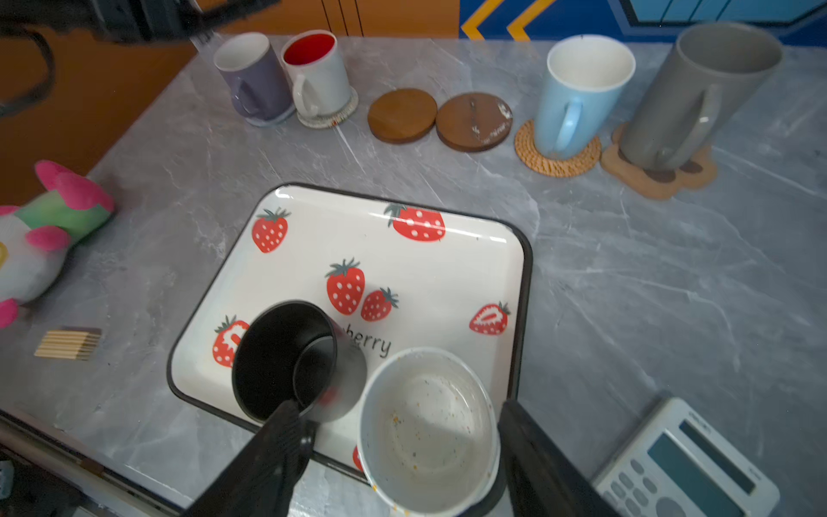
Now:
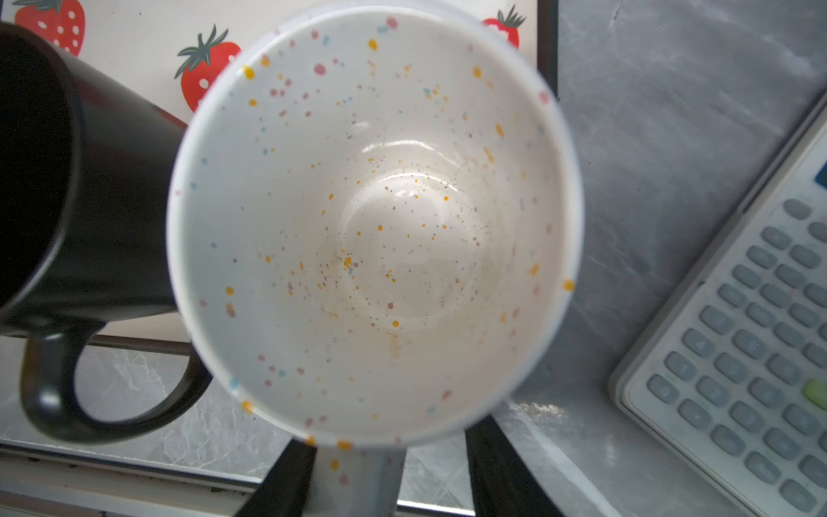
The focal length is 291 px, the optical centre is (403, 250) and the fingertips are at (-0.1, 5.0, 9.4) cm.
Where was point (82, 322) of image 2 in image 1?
[313, 423]
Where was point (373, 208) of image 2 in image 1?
[416, 391]
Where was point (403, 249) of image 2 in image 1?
[428, 421]
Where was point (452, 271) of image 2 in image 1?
[453, 443]
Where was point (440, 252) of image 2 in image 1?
[448, 429]
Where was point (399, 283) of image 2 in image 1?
[422, 441]
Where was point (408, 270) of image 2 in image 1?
[428, 435]
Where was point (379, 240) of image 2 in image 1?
[415, 411]
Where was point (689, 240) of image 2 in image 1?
[590, 466]
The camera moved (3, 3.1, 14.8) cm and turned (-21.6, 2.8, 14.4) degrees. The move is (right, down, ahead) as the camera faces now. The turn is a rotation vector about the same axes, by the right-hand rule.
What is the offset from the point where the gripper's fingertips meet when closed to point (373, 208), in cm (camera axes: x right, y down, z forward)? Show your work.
Match in image 1: (416, 391)
Lens distortion: small, but non-square pixels can throw off triangulation
Depth ≈ 14.2 cm
Right of the camera ≈ -1.5 cm
Down from the camera ≈ -1.9 cm
Offset = (right, down, depth) - fingertips = (-1.5, -1.9, 14.2) - (-0.1, 5.0, 9.4) = (-1.4, -6.9, 4.8) cm
Would closing now pinch that exact spot? no
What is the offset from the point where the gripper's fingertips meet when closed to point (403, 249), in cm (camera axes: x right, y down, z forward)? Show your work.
Match in image 1: (428, 421)
Lens distortion: small, but non-square pixels can throw off triangulation
Depth ≈ 14.1 cm
Right of the camera = (x - centre x) · depth / focal length = (403 - 403) · 14.1 / 291 = 0.0 cm
Down from the camera = (y - centre y) · depth / focal length = (249 - 250) · 14.1 / 291 = 0.0 cm
Offset = (right, down, depth) - fingertips = (0.0, 0.0, 14.1) - (-0.1, 5.0, 9.4) = (0.1, -5.0, 4.7) cm
Would closing now pinch that exact spot? no
